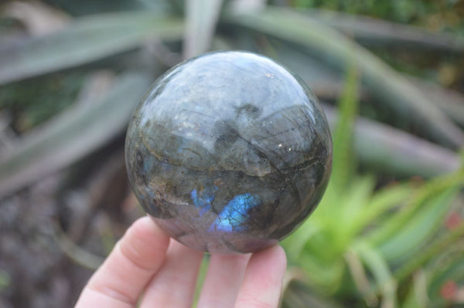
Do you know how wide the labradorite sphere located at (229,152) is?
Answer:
3.3 in.
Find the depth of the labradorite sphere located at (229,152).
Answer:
10.9 in.
